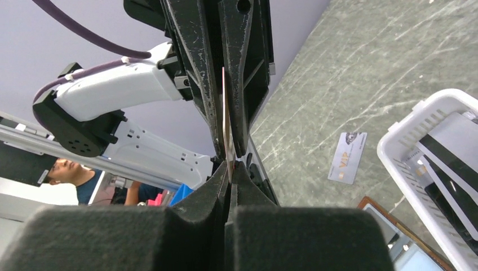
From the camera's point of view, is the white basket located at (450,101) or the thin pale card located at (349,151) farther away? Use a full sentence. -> Between the thin pale card located at (349,151) and the white basket located at (450,101), the one lying at greater depth is the thin pale card.
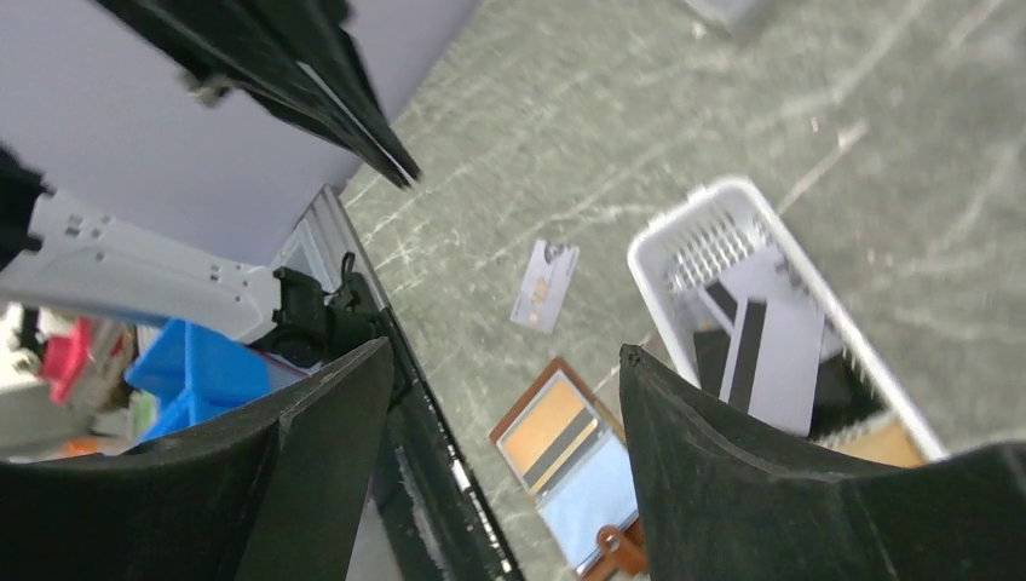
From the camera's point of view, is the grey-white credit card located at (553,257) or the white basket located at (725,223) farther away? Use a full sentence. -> Between the white basket located at (725,223) and the grey-white credit card located at (553,257), the one lying at greater depth is the grey-white credit card.
